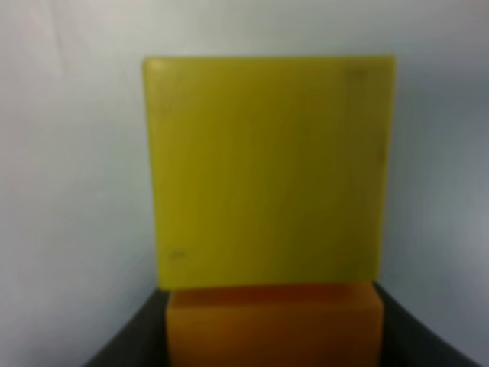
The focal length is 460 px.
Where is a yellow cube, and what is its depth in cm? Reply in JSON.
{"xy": [269, 147], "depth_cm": 8.0}
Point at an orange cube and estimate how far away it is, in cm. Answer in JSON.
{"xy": [318, 325], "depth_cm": 9.3}
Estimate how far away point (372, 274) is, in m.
0.091
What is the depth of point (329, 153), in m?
0.081
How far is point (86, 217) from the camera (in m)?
0.115
